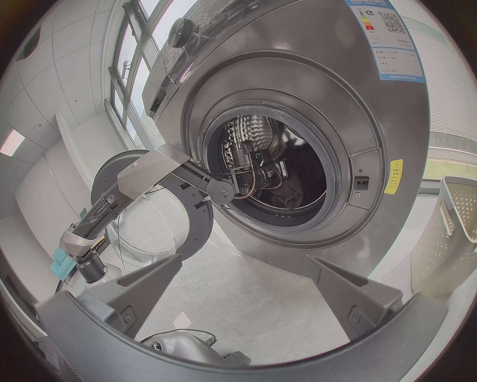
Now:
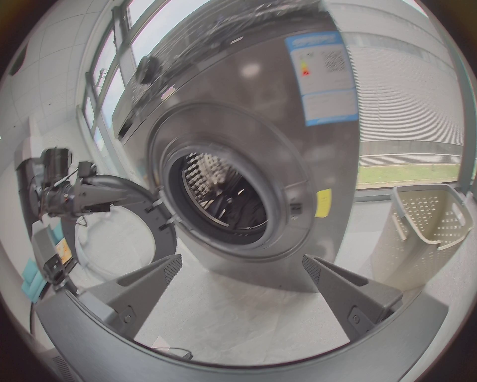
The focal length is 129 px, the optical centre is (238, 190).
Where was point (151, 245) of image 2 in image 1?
[185, 223]
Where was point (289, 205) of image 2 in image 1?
[354, 178]
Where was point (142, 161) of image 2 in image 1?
[178, 134]
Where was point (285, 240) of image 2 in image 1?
[340, 223]
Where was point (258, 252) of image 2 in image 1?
[303, 236]
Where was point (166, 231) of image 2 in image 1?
[202, 209]
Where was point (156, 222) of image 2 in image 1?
[192, 199]
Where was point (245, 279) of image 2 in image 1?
[280, 265]
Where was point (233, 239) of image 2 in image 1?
[275, 220]
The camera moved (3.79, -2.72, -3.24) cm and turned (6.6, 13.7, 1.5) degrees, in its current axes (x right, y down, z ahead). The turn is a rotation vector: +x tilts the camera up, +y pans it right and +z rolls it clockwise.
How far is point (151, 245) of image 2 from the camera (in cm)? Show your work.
Match in image 1: (185, 223)
Lens distortion: too large to triangulate
Depth ≈ 36.9 cm
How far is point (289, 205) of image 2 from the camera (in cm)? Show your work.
Match in image 1: (354, 178)
Lens distortion: too large to triangulate
Depth ≈ 21.6 cm
